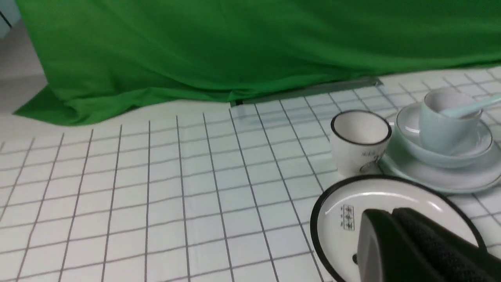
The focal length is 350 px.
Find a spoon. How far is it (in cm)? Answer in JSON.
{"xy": [468, 109], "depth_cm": 46.5}
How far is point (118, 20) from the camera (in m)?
0.579
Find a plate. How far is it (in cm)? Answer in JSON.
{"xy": [381, 192], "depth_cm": 46.7}
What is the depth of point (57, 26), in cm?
57.0
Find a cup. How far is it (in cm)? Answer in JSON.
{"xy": [361, 134], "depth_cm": 50.0}
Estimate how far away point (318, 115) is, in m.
0.617
